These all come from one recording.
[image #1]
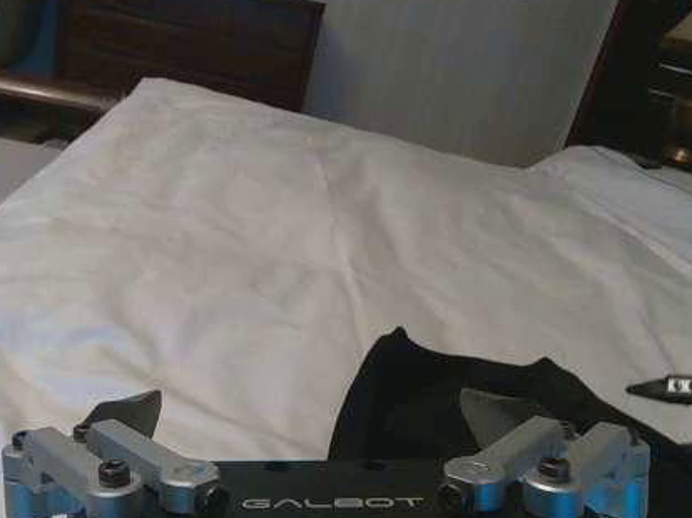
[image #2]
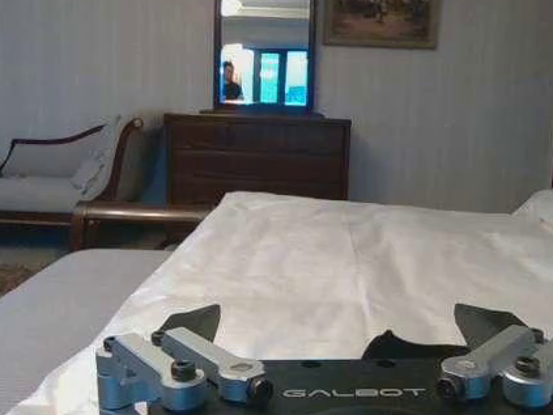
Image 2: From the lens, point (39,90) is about 368.4 centimetres away.
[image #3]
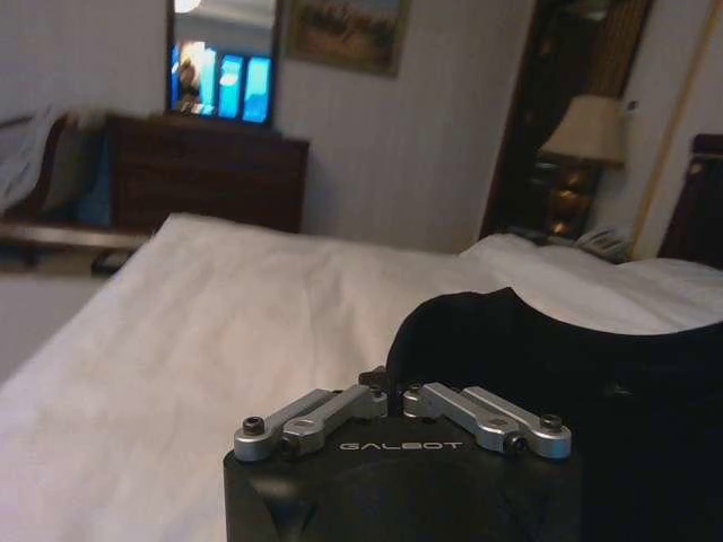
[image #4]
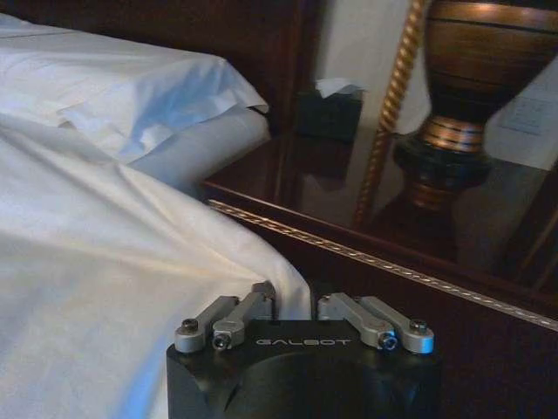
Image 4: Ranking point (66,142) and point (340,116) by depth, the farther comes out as point (340,116).
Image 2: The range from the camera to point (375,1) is 346.3 centimetres.
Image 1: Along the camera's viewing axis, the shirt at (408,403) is 49.2 centimetres out.
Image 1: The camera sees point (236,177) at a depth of 97.9 centimetres.
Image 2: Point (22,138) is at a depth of 374.7 centimetres.
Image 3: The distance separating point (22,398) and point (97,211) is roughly 280.3 centimetres.
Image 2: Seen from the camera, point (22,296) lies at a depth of 134.6 centimetres.
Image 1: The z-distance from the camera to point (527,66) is 362.9 centimetres.
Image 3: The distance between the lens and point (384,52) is 312.4 centimetres.
